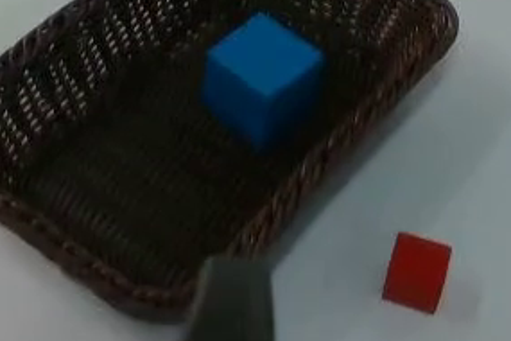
Tell me how wide the small blue cube located at 264,72 is.
6.8 centimetres

